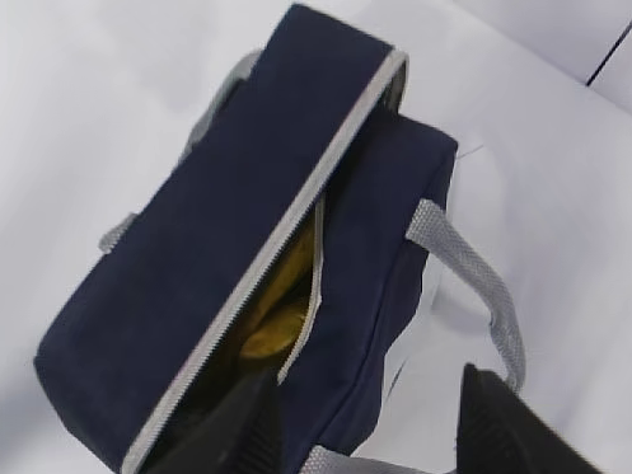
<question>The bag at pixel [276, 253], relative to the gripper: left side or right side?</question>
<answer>Left.</answer>
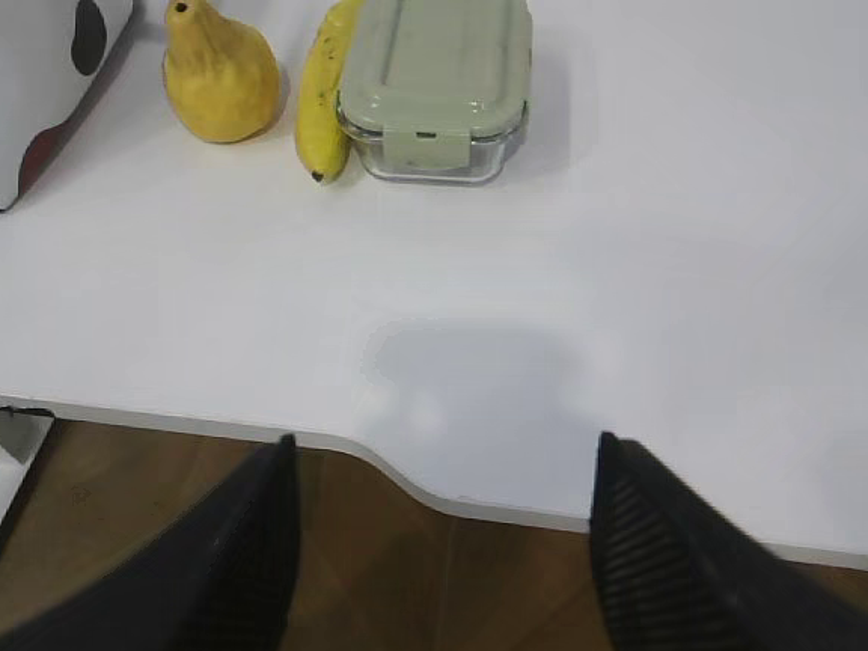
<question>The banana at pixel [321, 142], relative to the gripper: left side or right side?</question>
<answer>Left.</answer>
